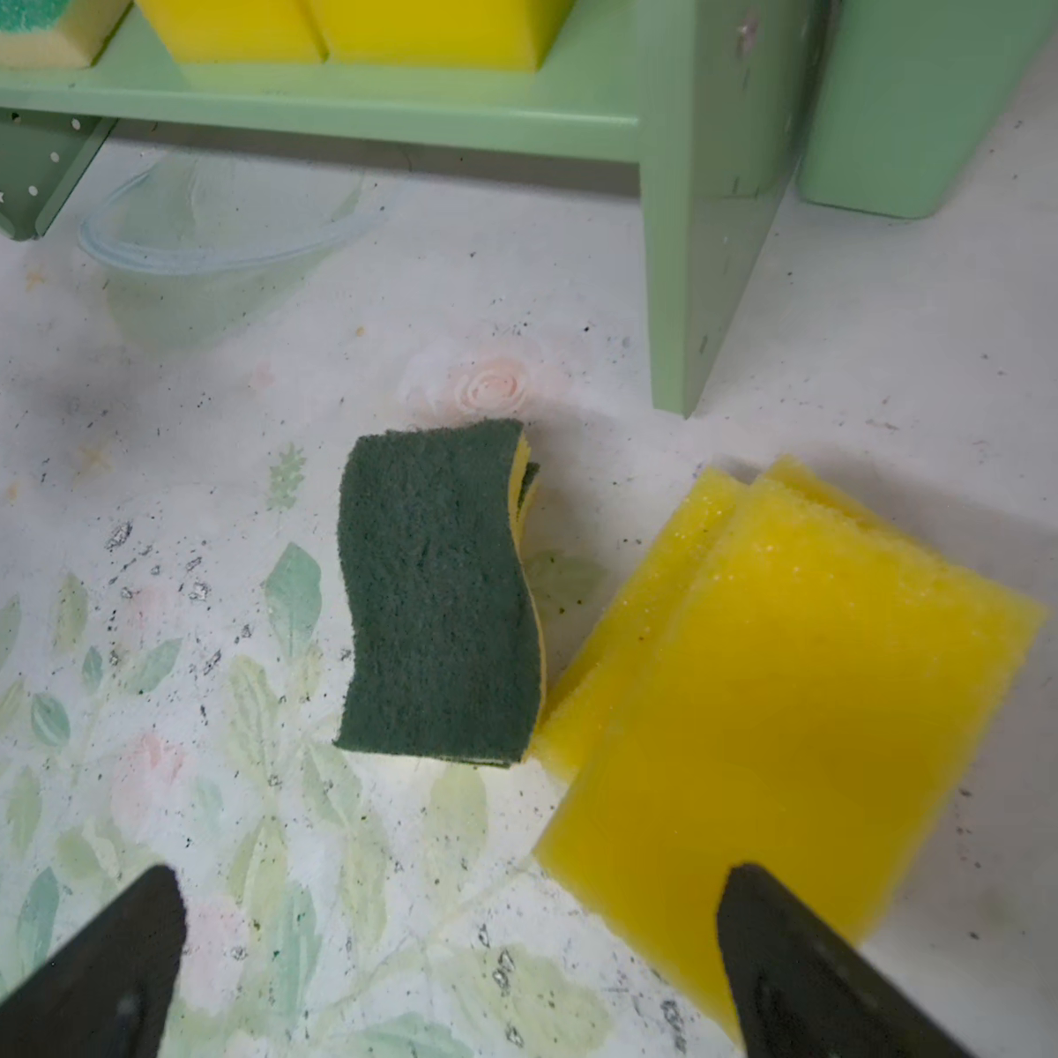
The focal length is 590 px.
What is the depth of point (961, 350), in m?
0.22
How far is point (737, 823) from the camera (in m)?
0.14
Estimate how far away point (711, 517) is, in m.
0.20
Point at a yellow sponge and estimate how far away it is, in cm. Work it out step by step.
Pixel: (806, 707)
Endpoints: (655, 966), (905, 537)
Span in the image = sqrt((905 - 655)^2 + (966 - 537)^2) = 497 px
True span: about 11.5 cm
Distance from the camera = focal length * true span / span in the image = 590 * 11.5 / 497 = 13.7 cm
